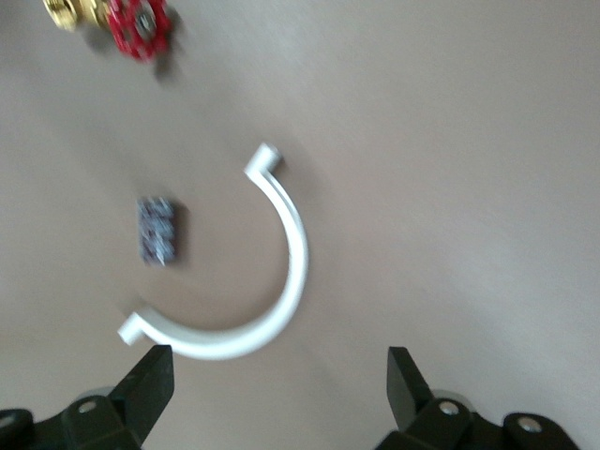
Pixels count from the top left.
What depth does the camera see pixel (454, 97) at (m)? 0.255 m, roughly.
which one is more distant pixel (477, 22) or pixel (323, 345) Pixel (323, 345) is further.
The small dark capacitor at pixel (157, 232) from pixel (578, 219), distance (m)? Roughly 0.309 m.
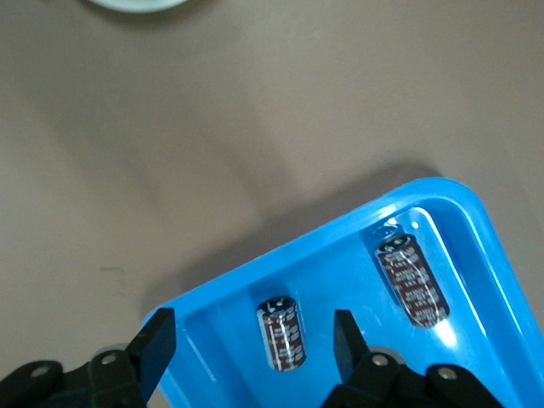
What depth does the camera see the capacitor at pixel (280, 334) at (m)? 0.235 m, roughly.
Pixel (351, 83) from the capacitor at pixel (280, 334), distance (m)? Roughly 0.184 m.
